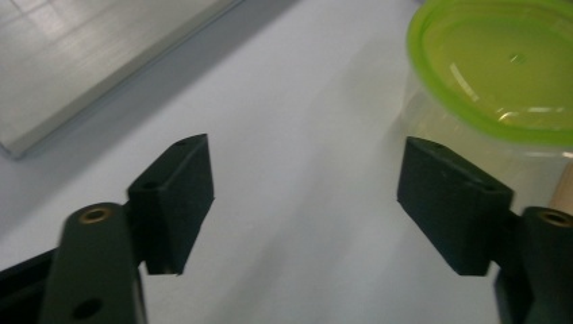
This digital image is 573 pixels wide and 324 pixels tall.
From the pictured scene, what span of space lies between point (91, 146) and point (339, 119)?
16.6 centimetres

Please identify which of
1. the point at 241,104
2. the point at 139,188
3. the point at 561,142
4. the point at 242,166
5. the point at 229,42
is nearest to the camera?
the point at 139,188

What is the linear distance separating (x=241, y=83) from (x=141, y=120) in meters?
0.075

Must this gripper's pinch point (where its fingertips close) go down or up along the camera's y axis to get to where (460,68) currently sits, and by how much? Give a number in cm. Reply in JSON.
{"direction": "up", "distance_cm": 4.7}

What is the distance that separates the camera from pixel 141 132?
19.7 cm

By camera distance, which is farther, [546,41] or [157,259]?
[546,41]

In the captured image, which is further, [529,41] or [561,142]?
[529,41]

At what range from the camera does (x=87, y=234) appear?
0.212 ft

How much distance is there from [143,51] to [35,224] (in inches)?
5.23

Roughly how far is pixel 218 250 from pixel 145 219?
9.1 centimetres

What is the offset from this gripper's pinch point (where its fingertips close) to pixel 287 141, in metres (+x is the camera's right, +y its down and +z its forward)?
(-0.010, -0.016, 0.079)

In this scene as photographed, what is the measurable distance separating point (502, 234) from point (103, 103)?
0.239 metres

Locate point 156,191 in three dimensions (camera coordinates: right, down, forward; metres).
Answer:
(-0.031, 0.007, 0.070)

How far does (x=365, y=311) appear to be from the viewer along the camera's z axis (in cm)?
14.1

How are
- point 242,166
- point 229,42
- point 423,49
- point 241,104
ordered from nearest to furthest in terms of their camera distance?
point 423,49
point 242,166
point 241,104
point 229,42

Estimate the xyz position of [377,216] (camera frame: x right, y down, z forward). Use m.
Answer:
(0.051, 0.031, 0.164)

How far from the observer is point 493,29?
0.151m

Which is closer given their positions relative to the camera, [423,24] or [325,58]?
[423,24]

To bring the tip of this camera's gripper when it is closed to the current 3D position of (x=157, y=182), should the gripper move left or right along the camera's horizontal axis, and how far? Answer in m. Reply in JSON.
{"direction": "left", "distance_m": 0.042}

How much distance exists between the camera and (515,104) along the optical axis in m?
0.128

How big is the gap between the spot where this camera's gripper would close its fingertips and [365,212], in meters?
0.069

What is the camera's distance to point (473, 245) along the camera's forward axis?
7.6 cm

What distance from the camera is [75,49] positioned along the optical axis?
0.219 m

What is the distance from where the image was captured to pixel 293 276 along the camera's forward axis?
5.89 inches

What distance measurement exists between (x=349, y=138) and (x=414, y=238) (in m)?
0.071

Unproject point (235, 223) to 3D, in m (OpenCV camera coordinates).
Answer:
(-0.028, 0.034, 0.164)

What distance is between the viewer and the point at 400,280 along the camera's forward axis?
0.484ft
